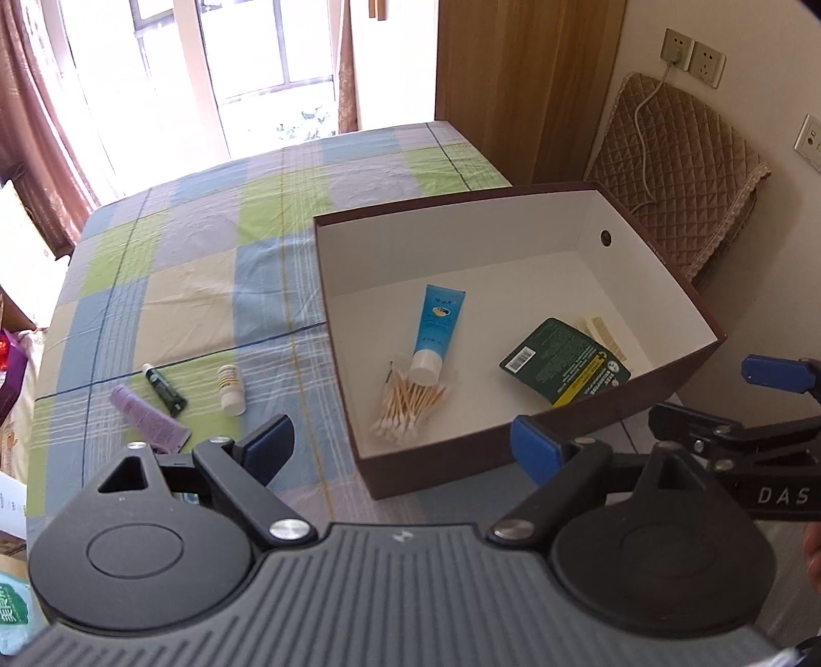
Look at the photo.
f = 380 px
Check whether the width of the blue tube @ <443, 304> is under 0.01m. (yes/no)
no

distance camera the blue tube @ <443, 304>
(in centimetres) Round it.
43cm

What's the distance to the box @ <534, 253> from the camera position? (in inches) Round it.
19in

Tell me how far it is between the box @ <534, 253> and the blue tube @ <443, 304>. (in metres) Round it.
0.16m

